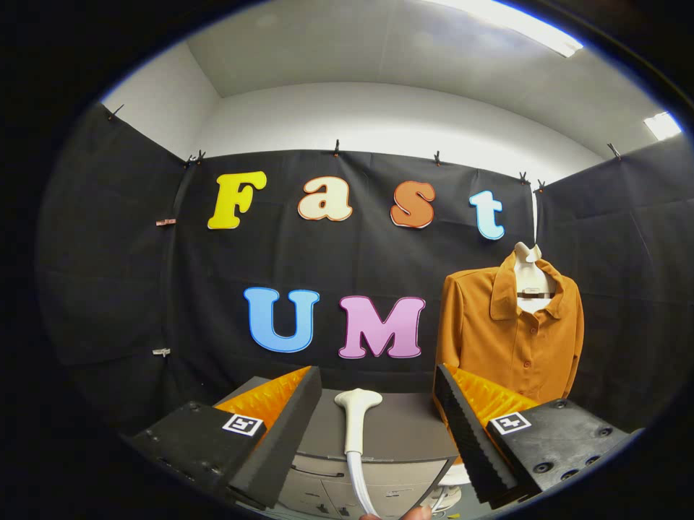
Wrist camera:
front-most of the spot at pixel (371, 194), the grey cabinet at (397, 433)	the grey cabinet at (397, 433)
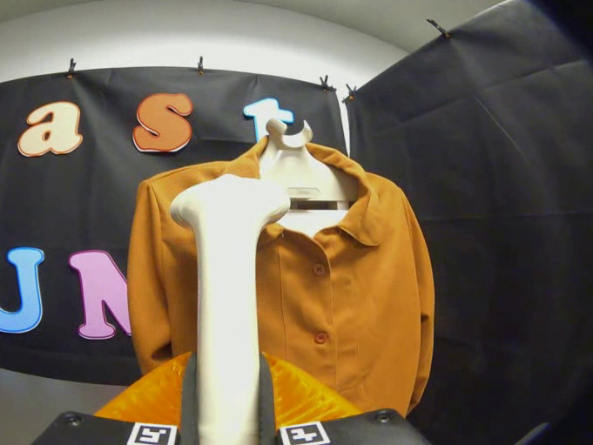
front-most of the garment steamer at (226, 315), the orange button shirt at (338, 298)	the garment steamer
